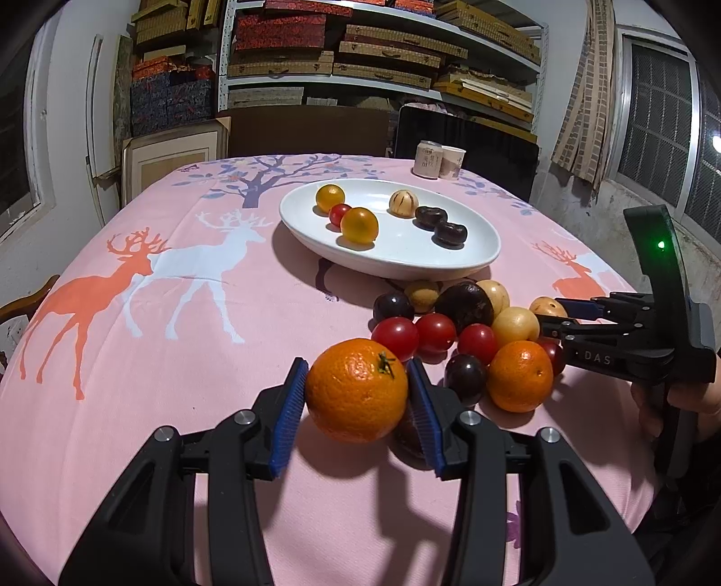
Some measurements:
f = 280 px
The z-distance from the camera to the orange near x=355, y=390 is 9.9 centimetres.
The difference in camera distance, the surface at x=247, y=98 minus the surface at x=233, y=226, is 77.1 centimetres.
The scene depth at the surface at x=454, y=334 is 18.3 centimetres.
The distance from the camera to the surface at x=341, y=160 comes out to 64.2 centimetres.
